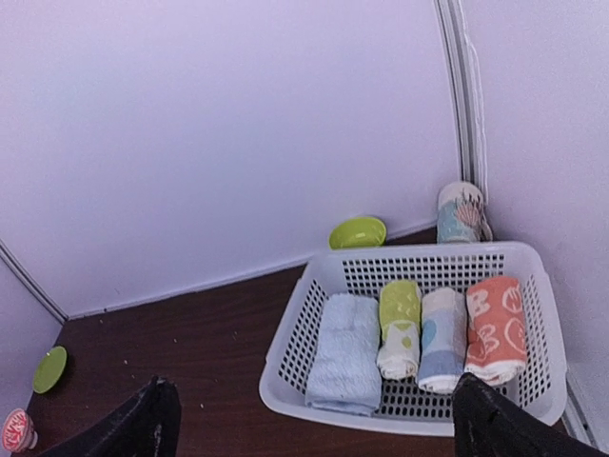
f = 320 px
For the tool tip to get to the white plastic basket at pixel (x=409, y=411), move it 12.8 centimeters to the right, 27.7 centimeters down and 17.0 centimeters forward.
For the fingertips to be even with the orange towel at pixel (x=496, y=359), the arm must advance 15.8 centimeters.
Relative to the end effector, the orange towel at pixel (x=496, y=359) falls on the right.
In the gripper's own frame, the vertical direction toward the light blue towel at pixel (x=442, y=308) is down.
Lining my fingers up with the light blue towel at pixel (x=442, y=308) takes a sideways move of 17.4 centimeters to the right.
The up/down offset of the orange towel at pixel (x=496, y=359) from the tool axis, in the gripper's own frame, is 17.5 centimeters down.
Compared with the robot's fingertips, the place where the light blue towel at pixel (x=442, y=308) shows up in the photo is higher.
